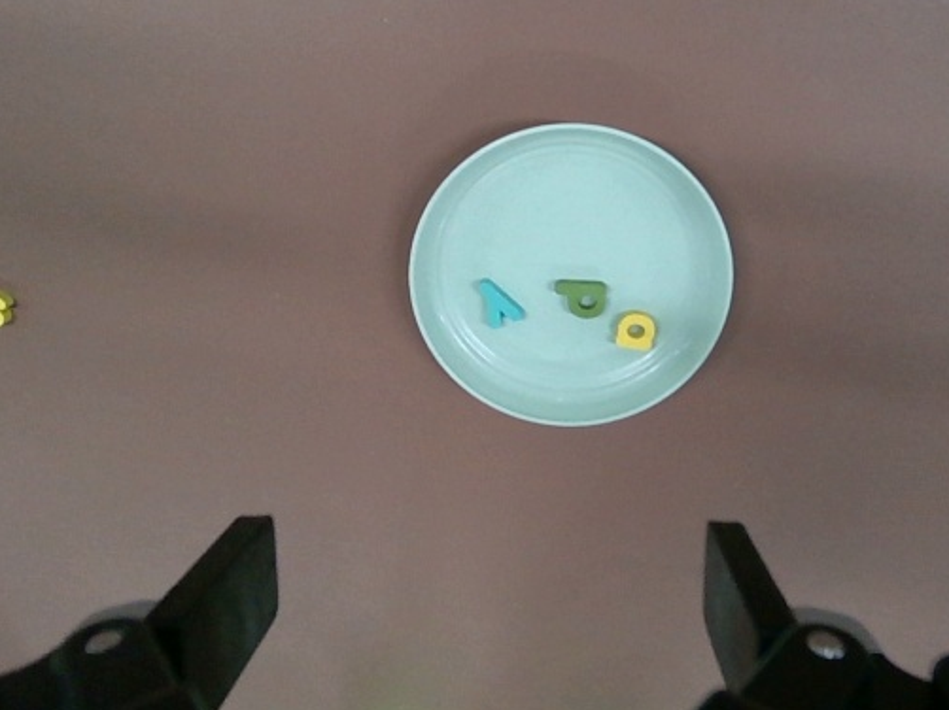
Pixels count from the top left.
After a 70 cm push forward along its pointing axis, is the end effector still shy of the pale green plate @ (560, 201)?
nope
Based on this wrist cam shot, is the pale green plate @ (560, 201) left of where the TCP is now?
nope
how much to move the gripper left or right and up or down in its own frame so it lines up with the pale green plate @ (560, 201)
2.3 cm to the right, 6.9 cm up
